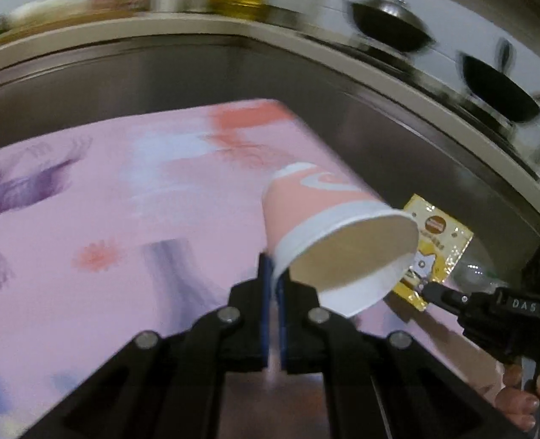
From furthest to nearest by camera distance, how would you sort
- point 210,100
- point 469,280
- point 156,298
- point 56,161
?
point 210,100 → point 469,280 → point 56,161 → point 156,298

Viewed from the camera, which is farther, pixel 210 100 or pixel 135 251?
pixel 210 100

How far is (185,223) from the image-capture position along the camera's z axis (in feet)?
0.74

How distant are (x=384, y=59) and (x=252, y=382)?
0.84 metres

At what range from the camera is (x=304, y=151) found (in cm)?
35.4

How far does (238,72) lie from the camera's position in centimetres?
71.8

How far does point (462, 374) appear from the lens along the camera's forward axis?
181mm

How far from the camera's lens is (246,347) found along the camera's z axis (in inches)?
2.90

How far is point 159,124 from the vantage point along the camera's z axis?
325mm

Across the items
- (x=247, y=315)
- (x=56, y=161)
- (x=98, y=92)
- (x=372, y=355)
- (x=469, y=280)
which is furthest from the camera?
(x=98, y=92)

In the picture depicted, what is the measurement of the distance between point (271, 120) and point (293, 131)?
40mm

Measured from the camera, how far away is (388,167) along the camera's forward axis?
0.57 m

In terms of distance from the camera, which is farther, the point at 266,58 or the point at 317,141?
the point at 266,58

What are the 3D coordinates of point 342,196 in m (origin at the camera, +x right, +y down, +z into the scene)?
(0.035, -0.011, 0.122)

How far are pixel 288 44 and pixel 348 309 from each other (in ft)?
2.18

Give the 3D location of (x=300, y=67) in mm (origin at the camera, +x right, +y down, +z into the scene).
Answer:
(79, -390, 594)

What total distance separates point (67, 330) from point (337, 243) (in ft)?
0.65

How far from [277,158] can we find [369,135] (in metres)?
0.35

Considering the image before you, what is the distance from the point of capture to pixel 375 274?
6.23 inches

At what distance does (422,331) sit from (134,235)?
0.28 m

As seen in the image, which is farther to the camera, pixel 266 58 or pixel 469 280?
pixel 266 58

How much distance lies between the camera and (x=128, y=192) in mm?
230

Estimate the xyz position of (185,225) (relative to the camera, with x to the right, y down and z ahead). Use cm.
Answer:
(-7.5, 0.6, 22.5)
